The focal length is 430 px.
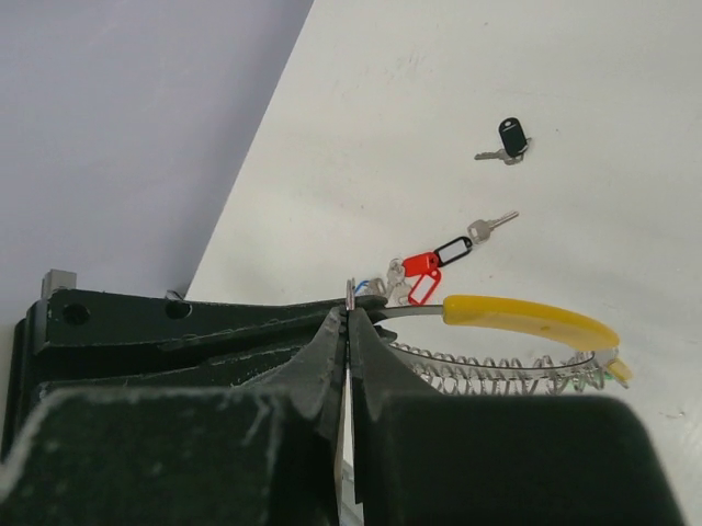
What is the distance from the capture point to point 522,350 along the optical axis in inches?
15.34

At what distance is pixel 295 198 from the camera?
627 millimetres

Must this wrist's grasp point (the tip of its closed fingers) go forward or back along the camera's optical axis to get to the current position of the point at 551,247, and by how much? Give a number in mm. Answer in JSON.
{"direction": "forward", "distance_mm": 246}

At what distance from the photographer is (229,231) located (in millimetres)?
709

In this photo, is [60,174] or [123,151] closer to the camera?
[60,174]

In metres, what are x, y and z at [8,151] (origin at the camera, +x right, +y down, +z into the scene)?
(-0.456, -0.151, 0.559)

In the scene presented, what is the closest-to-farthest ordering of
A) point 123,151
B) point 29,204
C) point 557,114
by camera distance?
point 557,114 → point 29,204 → point 123,151

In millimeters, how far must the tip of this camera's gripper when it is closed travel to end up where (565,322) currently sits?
80

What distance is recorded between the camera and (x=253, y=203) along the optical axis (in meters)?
0.687

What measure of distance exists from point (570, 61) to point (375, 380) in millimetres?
461

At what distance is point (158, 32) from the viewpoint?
2.060 feet

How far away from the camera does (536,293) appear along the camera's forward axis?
39.4 cm

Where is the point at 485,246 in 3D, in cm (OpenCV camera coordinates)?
(13.5, -2.0, 43.5)

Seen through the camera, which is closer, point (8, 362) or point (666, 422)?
point (8, 362)

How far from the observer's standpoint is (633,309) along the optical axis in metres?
0.345

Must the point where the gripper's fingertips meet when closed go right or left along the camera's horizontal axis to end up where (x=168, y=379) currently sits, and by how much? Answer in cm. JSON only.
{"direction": "left", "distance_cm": 6.2}

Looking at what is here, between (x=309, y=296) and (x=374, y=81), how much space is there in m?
0.307

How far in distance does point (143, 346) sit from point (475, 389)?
0.513 ft

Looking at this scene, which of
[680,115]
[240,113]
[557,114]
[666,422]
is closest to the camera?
[666,422]

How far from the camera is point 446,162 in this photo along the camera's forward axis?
0.485 meters

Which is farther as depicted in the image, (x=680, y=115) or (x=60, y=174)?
(x=60, y=174)

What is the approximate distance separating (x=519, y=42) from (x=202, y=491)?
0.542m

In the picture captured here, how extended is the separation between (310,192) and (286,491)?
59.0 cm

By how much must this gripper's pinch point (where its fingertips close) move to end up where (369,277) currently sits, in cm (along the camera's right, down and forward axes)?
(2.1, -0.3, 36.5)

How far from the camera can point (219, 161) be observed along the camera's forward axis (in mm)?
771

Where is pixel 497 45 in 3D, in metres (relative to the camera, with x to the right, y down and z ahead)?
(0.164, -0.250, 0.480)

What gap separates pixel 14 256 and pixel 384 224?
0.532 metres
